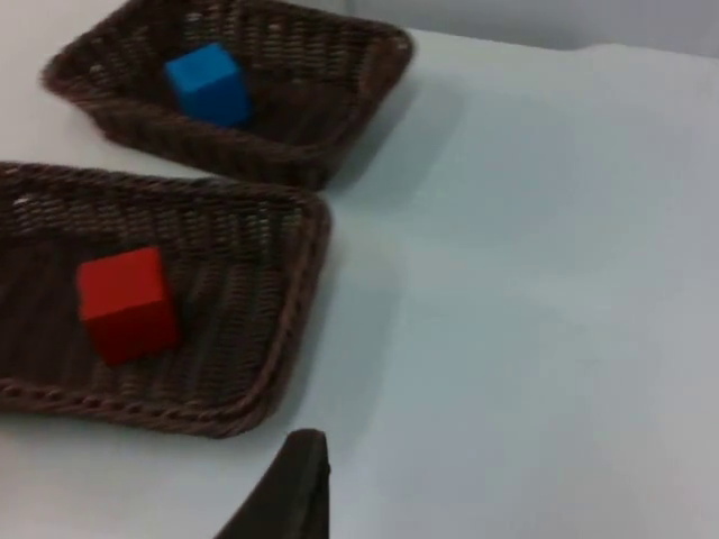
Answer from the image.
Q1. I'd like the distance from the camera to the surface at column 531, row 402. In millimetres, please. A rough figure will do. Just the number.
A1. 438

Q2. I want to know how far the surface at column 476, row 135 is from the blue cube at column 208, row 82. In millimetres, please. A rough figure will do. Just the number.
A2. 238

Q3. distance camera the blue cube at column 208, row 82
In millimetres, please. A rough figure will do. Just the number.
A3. 573

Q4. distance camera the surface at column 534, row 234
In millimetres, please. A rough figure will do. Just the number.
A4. 534

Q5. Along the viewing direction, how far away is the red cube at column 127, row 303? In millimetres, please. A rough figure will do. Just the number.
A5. 429

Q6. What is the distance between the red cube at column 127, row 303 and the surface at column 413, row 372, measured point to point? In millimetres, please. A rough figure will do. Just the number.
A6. 189

